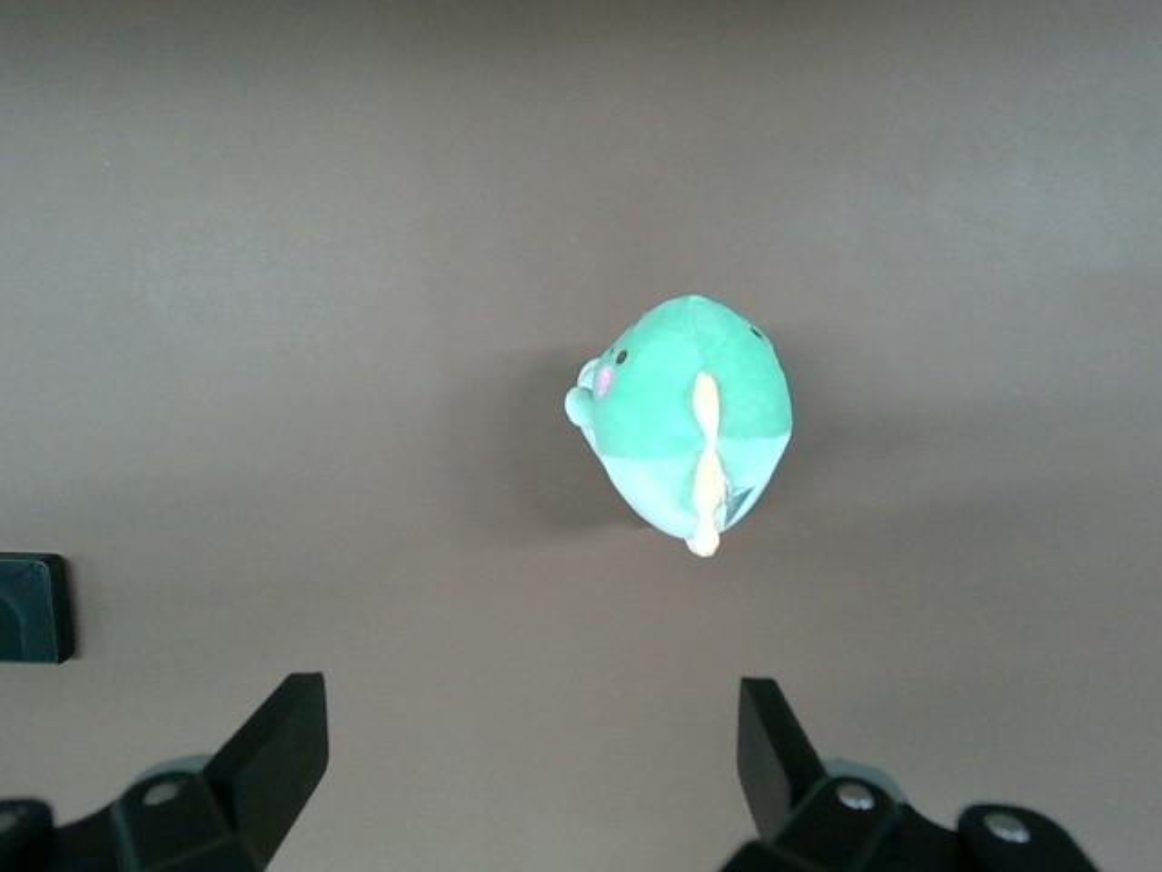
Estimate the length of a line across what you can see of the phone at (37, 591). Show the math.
Physical size ≈ 8.6 cm
Endpoints: (37, 554), (37, 662)
Size in pixels = 662 - 554 = 108 px
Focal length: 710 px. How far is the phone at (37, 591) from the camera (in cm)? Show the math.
Depth = focal length · physical size / size in pixels = 710 · 8.6 / 108 = 56.5 cm
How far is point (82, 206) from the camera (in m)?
0.494
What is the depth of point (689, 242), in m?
0.495
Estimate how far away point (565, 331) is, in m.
0.505
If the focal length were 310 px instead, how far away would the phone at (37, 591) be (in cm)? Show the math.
Depth = focal length · physical size / size in pixels = 310 · 8.6 / 108 = 24.7 cm
